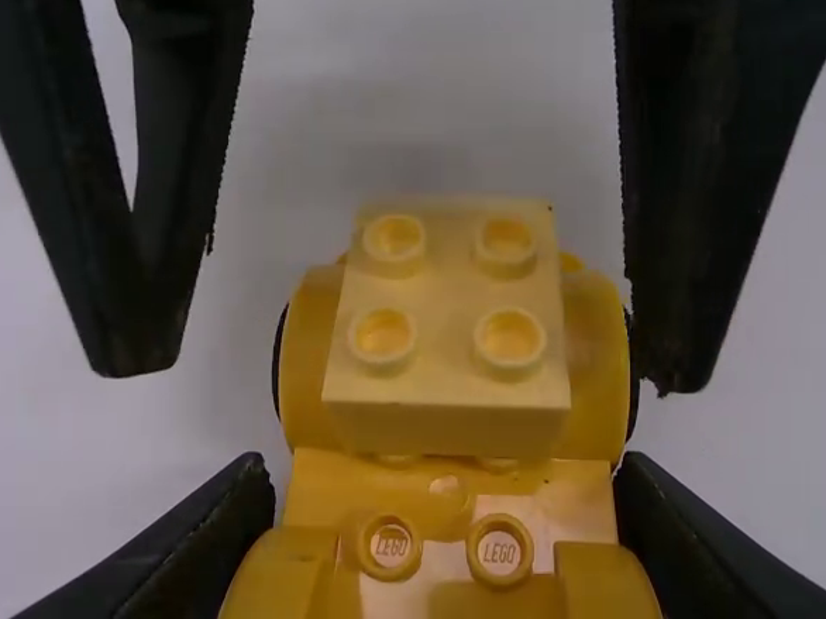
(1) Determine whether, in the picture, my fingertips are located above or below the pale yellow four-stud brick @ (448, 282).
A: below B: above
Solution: A
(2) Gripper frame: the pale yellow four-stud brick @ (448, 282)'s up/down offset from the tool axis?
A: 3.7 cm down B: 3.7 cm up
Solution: B
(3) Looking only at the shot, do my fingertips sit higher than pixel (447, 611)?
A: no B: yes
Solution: B
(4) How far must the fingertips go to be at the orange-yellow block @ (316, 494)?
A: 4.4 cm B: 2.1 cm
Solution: B
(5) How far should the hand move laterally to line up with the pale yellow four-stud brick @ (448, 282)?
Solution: 0.2 cm to the right
